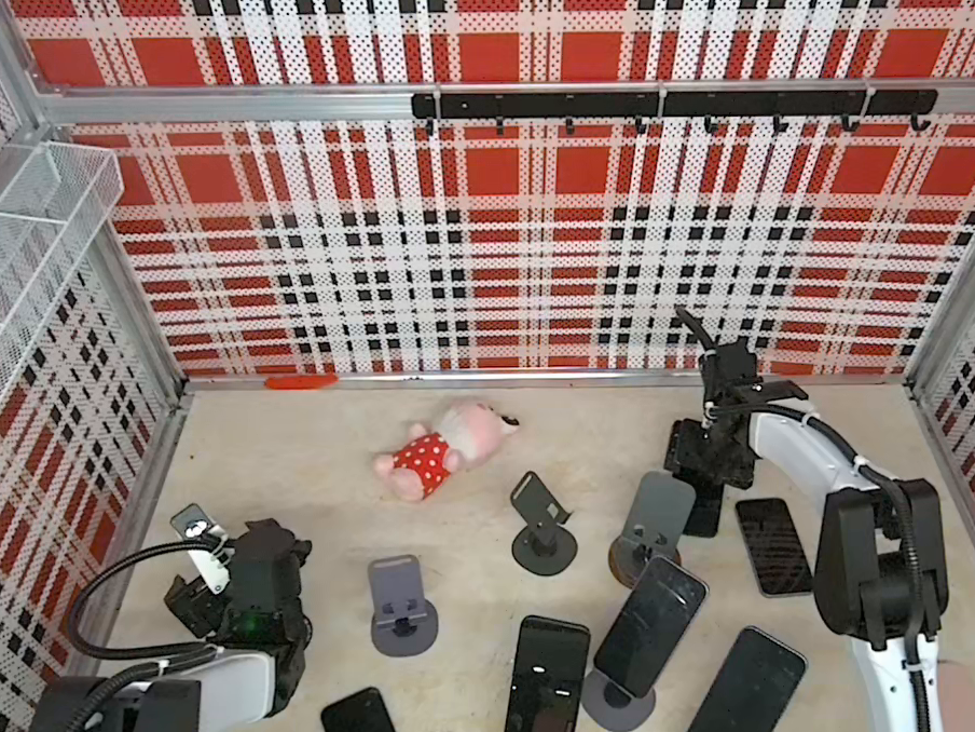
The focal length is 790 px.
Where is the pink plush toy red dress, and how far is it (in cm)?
(423, 462), 105.0 cm
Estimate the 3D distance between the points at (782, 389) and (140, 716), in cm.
67.5
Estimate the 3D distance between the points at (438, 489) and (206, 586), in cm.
35.0
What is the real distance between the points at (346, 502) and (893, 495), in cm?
68.7
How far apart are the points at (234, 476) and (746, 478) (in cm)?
70.7
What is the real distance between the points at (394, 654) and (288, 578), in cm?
24.7
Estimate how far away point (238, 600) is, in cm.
71.8
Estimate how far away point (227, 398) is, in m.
1.226
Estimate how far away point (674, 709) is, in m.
0.900
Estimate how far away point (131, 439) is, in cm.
116.8
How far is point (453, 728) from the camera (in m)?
0.889
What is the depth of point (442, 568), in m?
1.020
